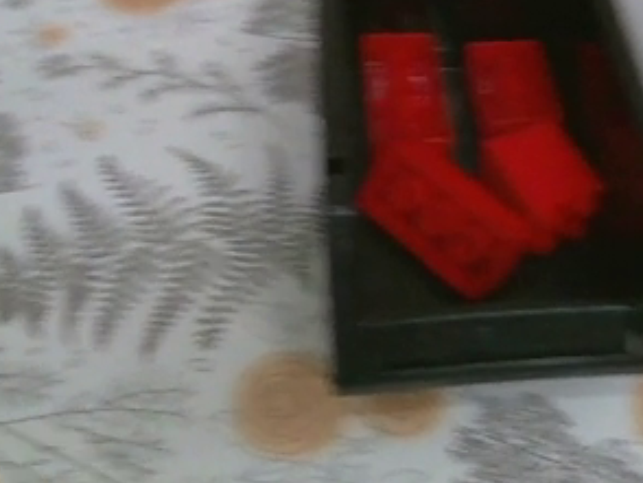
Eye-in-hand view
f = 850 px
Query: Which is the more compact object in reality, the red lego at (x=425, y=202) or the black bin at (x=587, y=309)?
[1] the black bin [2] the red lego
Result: [2] the red lego
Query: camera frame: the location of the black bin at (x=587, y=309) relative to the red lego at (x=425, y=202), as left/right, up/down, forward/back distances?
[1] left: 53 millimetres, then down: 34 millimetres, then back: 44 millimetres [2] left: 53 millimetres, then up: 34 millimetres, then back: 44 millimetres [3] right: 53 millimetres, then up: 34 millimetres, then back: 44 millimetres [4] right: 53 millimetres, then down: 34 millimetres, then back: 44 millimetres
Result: [4] right: 53 millimetres, then down: 34 millimetres, then back: 44 millimetres
